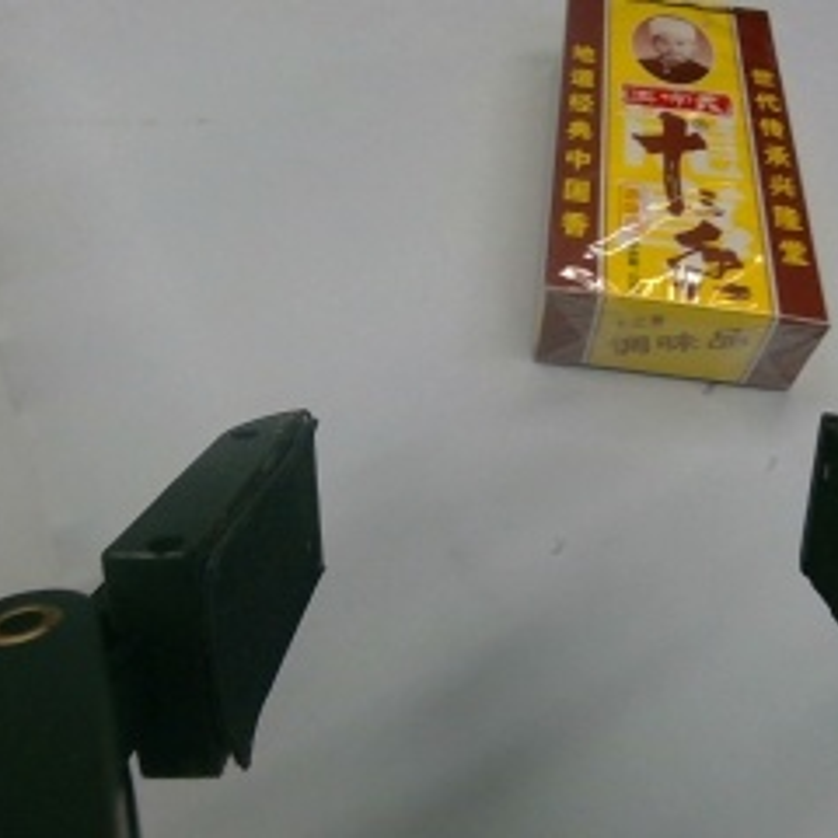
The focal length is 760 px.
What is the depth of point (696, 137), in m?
0.181
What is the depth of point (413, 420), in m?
0.162
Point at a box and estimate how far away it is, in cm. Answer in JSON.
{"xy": [686, 298], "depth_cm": 15.3}
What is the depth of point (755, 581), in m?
0.148
